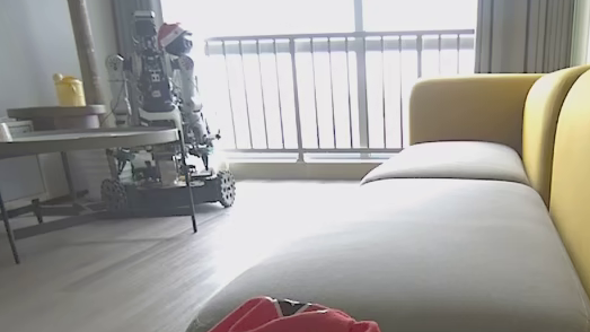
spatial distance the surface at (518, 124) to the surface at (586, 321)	208.5cm
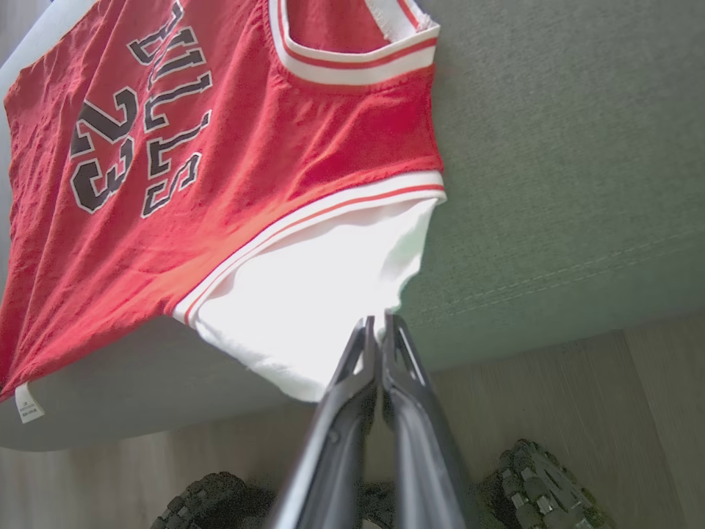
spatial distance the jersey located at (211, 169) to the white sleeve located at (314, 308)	13.2cm
